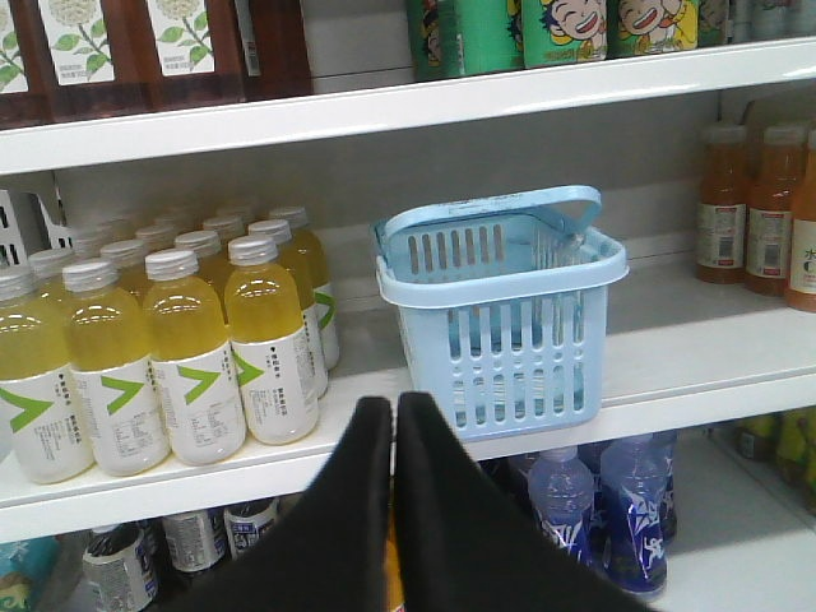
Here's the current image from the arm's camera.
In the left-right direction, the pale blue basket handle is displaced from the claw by 4.0 centimeters to the right.
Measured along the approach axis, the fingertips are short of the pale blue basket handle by 35.6 centimeters.
